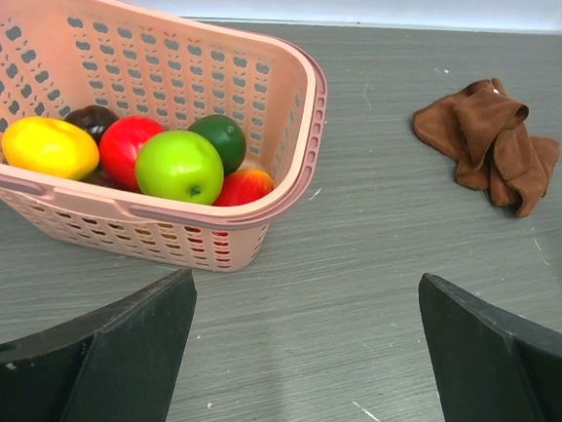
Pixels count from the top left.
<question>Suppose someone pokes the basket at (72, 54) so it slides right in the picture; does it go toward the centre or away from the centre of the frame?</question>
<answer>toward the centre</answer>
<question>Scanning this image left to right, as in English, would you reach the basket at (72, 54) after or before the centre?</question>
<answer>before</answer>
